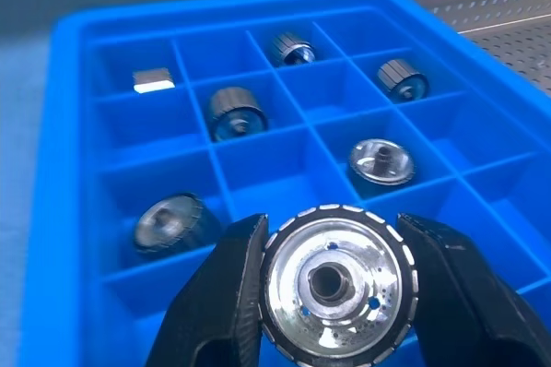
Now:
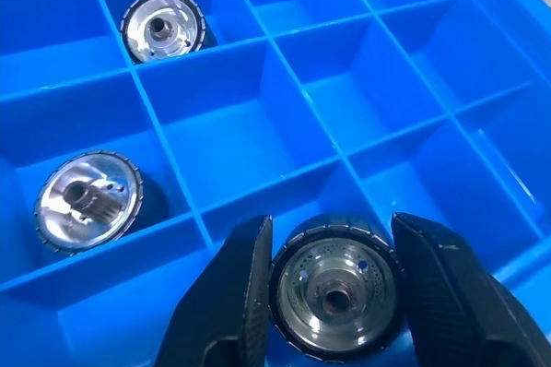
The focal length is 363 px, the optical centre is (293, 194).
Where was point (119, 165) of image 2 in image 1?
moved
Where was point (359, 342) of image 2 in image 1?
moved
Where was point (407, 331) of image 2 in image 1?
on the gripper
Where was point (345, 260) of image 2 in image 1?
moved
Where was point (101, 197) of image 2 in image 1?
moved
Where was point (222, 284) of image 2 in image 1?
on the gripper
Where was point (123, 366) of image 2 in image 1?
out of view
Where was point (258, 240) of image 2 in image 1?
on the gripper
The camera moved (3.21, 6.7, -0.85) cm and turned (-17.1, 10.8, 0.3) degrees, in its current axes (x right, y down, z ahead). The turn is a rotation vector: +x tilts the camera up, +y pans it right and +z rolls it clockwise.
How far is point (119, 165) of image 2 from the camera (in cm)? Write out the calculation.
In image 1: it moved, so can't triangulate
Depth ≈ 11.3 cm
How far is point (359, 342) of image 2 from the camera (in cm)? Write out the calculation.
In image 1: it moved, so can't triangulate
Depth ≈ 8.3 cm
